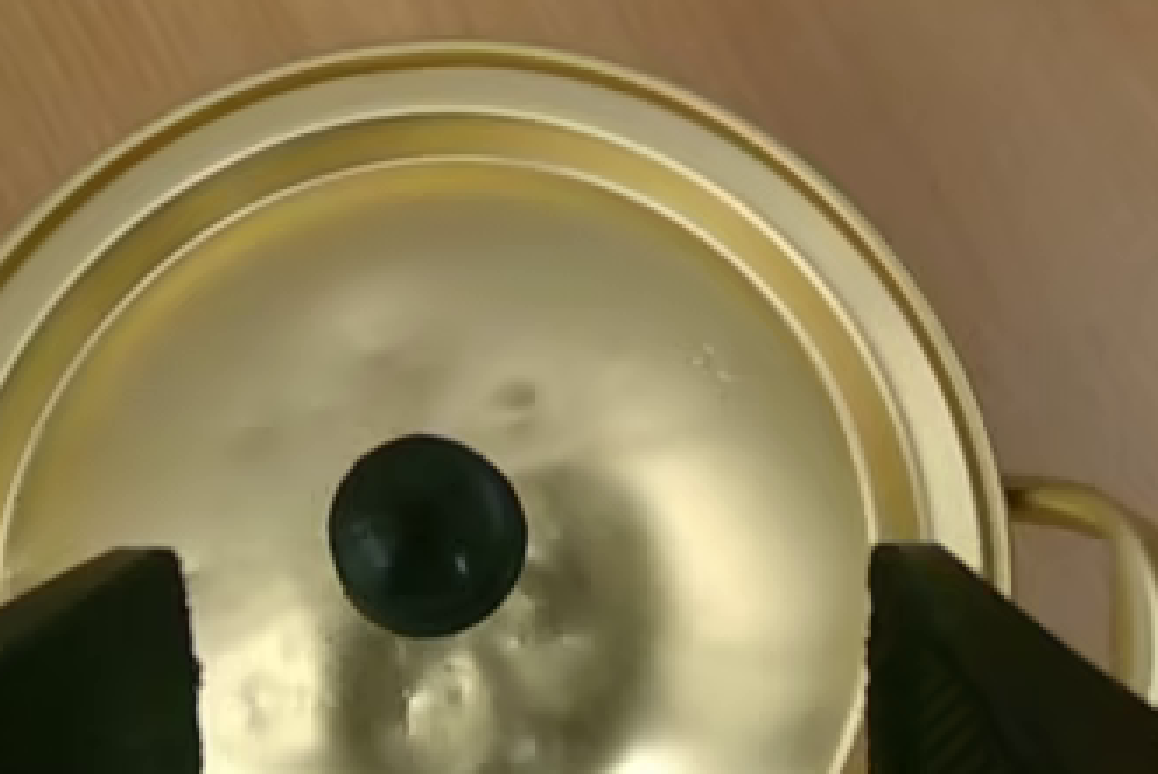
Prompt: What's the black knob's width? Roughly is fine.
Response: 25 mm

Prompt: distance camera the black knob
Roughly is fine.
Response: 176 mm

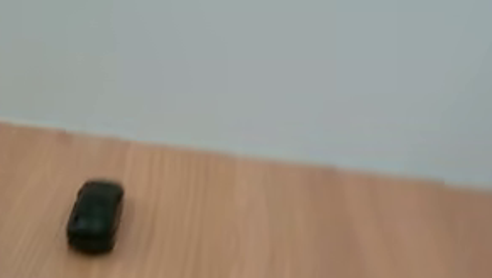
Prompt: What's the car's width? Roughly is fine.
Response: 29 mm

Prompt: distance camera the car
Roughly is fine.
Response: 382 mm

